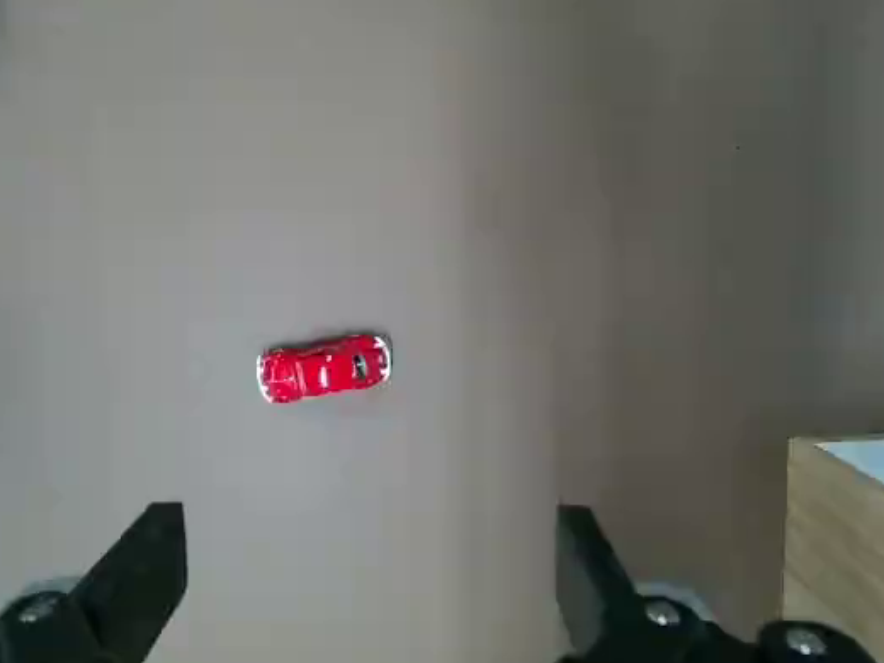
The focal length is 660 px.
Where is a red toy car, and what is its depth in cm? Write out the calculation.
Position in the image: (351, 362)
Edge pixels: (259, 379), (390, 356)
Apparent span = sqrt((390 - 259)^2 + (379 - 356)^2) = 133 px
Physical span: about 11.5 cm
Distance = focal length * physical span / apparent span = 660 * 11.5 / 133 = 57.1 cm
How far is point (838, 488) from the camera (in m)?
0.532
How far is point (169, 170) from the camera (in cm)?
56.5
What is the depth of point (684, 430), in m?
0.592
